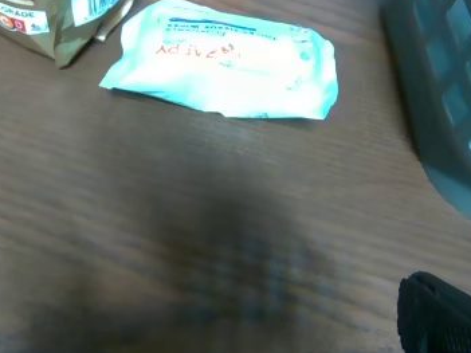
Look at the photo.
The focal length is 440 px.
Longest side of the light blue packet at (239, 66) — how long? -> 126 mm.
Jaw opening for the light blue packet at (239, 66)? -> 58 mm.
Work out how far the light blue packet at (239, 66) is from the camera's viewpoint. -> 234 mm.
